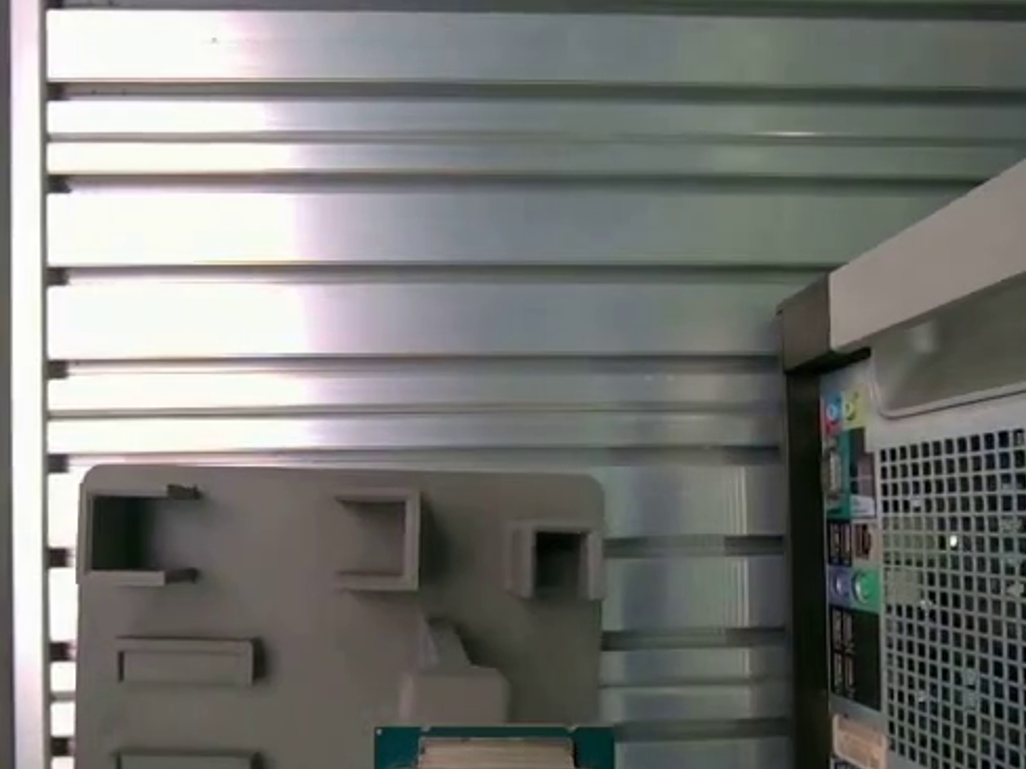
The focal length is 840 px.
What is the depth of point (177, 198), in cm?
35.4
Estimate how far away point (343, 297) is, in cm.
35.6
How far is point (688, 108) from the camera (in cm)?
36.1
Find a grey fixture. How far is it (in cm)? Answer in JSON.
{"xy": [301, 625], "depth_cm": 34.7}
